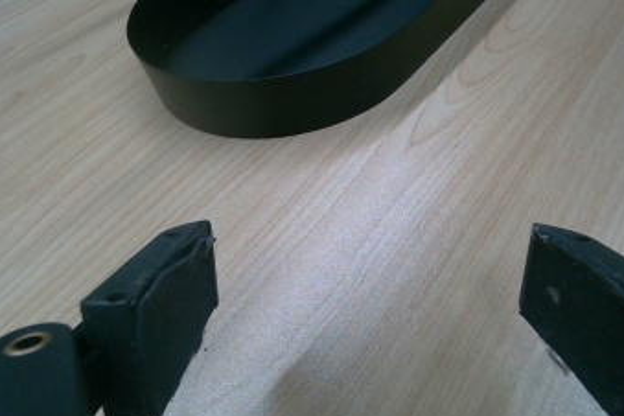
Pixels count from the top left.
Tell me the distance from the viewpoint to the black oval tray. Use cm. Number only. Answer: 21.7
